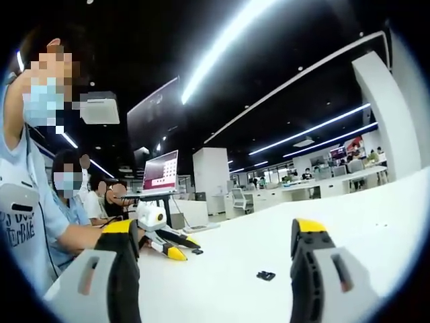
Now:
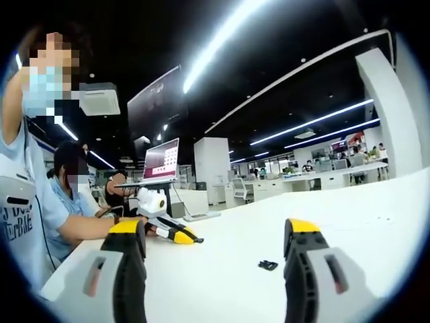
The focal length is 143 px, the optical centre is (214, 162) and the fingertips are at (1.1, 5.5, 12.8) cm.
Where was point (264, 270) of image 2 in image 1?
[262, 281]
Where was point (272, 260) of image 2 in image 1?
[270, 271]
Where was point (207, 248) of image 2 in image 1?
[207, 259]
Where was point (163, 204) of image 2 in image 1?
[162, 217]
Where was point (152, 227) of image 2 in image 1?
[148, 240]
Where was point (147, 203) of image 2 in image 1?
[145, 217]
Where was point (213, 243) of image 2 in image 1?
[213, 254]
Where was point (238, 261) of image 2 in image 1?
[237, 272]
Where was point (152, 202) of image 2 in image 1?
[150, 216]
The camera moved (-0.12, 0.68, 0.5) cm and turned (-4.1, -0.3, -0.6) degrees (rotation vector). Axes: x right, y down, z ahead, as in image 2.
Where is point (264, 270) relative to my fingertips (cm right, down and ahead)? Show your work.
Same point in image 1: (262, 281)
Lens distortion: too large to triangulate
Depth ≈ 16.3 cm
Right of the camera ≈ 7.8 cm
Down from the camera ≈ 16.8 cm
From the fingertips = (right, down, depth) − fingertips = (7.8, 16.8, 16.3) − (1.1, 5.5, 12.8) = (6.7, 11.3, 3.5) cm
Is that point where the fingertips would close? no
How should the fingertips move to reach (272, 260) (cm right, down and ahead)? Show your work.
Same point in image 1: (270, 271)
Lens distortion: too large to triangulate
Depth ≈ 18.6 cm
Right of the camera ≈ 9.9 cm
Down from the camera ≈ 16.9 cm
From the fingertips = (right, down, depth) − fingertips = (9.9, 16.9, 18.6) − (1.1, 5.5, 12.8) = (8.8, 11.4, 5.8) cm
Is that point where the fingertips would close? no
